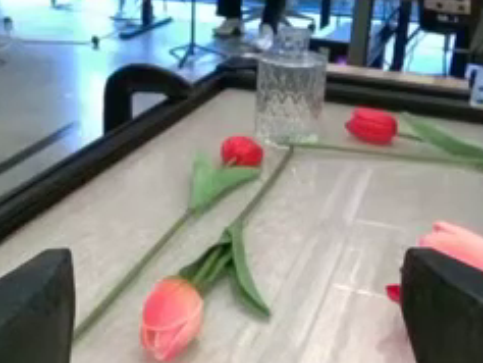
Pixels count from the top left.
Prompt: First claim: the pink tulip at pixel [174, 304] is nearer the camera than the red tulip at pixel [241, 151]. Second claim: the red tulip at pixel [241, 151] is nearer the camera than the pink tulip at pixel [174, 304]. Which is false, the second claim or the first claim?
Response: the second claim

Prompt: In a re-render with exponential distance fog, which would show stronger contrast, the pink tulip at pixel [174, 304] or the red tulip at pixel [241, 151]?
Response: the pink tulip

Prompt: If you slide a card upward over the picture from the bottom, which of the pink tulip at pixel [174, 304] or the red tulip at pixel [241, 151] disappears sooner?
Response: the pink tulip

